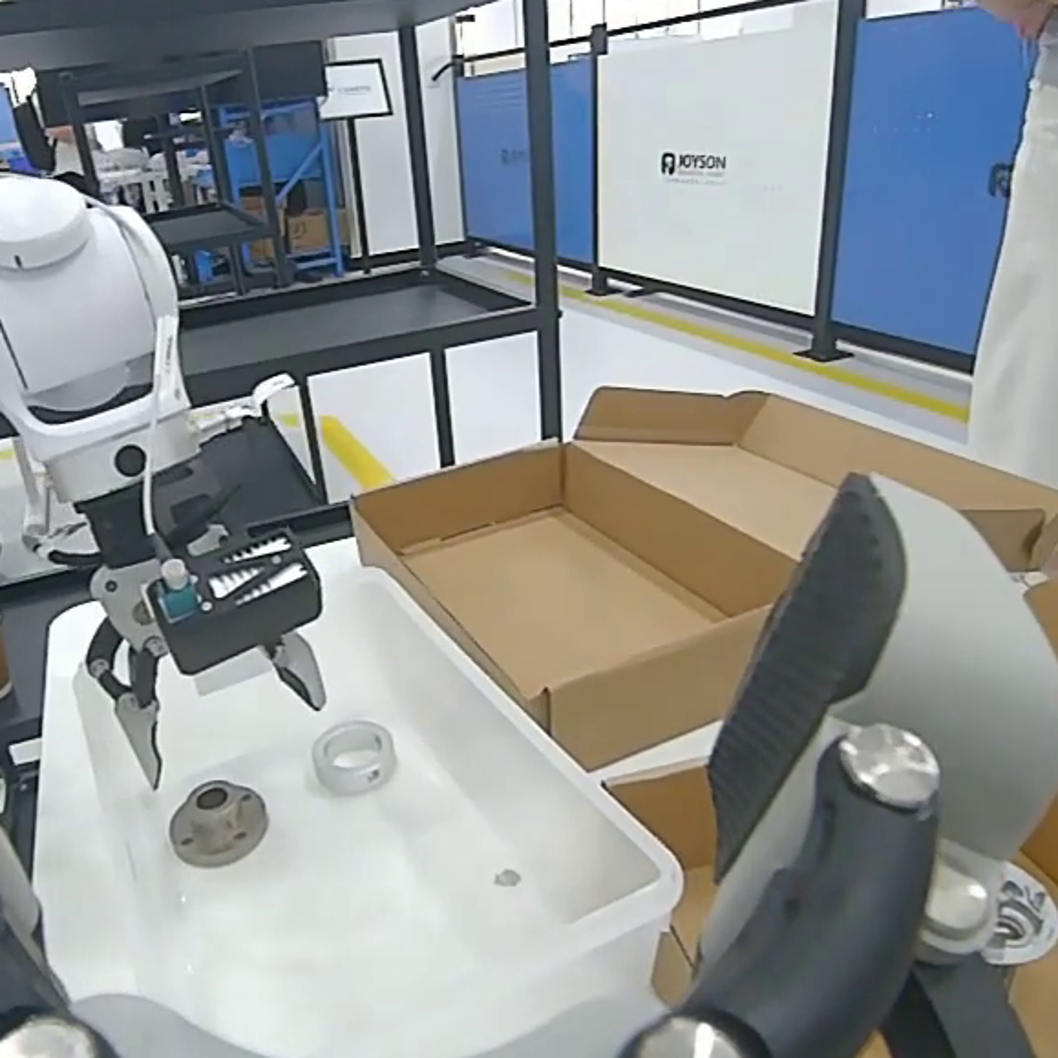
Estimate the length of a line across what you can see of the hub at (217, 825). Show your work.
Real span ≈ 5.2 cm
Opposite edges: (175, 811), (262, 840)
Span in pixels = √((262 - 175)² + (840 - 811)²) = 92 px
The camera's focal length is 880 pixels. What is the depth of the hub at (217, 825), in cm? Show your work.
Distance = focal length × real span / span in pixels = 880 × 5.2 / 92 = 49.7 cm
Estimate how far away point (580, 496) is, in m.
0.790
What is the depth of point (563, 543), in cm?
73.8
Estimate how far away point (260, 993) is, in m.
0.393
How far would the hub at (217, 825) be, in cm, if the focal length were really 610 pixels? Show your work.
Distance = focal length × real span / span in pixels = 610 × 5.2 / 92 = 34.5 cm
